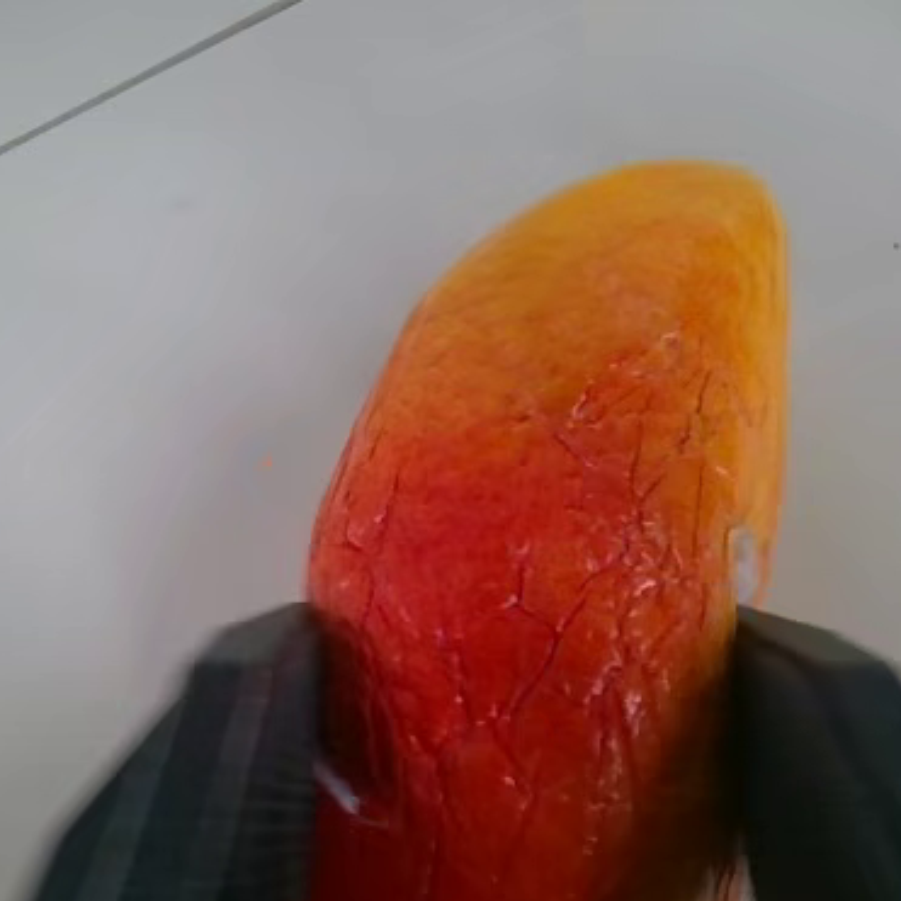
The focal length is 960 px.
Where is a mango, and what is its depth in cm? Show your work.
Position in the image: (542, 533)
Opposite edges: (327, 649), (722, 679)
Apparent size = sqrt((722 - 327)^2 + (679 - 649)^2) = 396 px
Actual size ≈ 3.4 cm
Distance from the camera = focal length * actual size / apparent size = 960 * 3.4 / 396 = 8.2 cm
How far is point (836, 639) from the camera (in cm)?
8.4
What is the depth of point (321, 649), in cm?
8.7
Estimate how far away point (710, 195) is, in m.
0.104
